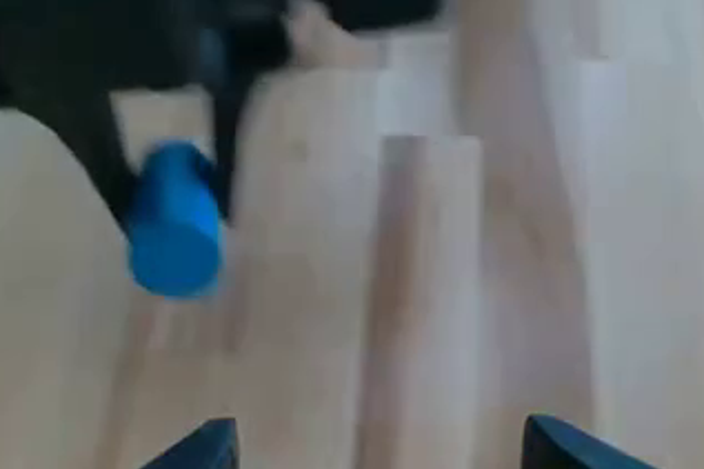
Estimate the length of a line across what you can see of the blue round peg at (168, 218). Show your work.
Real span ~ 2.9 cm
Edge pixels: (129, 218), (218, 218)
Span in the image = 218 - 129 = 89 px
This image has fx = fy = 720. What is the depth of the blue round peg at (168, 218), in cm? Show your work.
Distance = focal length * real span / span in the image = 720 * 2.9 / 89 = 23.5 cm
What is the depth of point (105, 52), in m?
0.19
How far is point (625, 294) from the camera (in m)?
0.28
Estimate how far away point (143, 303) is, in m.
0.30
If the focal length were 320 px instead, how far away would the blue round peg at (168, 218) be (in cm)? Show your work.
Distance = focal length * real span / span in the image = 320 * 2.9 / 89 = 10.4 cm
